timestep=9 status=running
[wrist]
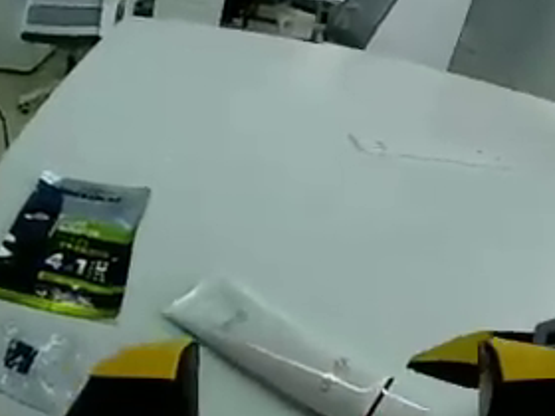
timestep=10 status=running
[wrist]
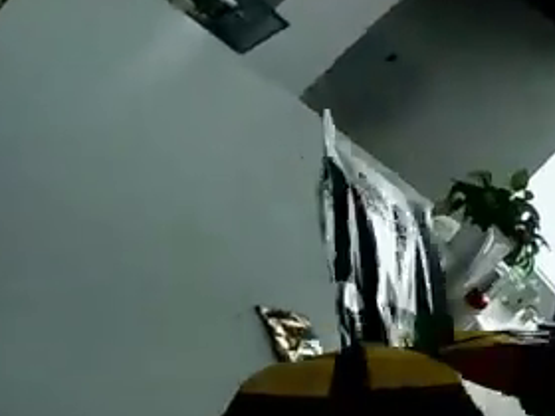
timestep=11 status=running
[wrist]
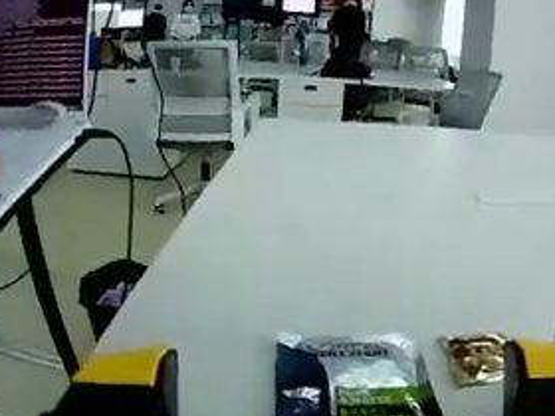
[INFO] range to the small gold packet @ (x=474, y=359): 30.6 centimeters
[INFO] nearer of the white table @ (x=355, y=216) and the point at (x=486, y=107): the white table @ (x=355, y=216)
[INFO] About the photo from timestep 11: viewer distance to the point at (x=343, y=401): 28.1 centimeters
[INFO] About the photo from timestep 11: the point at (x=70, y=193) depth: 258.1 centimeters
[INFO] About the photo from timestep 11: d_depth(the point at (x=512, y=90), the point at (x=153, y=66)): 68.2 centimeters
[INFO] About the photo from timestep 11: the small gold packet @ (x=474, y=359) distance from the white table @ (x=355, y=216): 30.7 centimeters
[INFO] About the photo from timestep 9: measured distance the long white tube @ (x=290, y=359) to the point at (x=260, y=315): 4.5 centimeters
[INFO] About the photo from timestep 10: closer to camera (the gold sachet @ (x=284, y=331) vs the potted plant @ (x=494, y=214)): the gold sachet
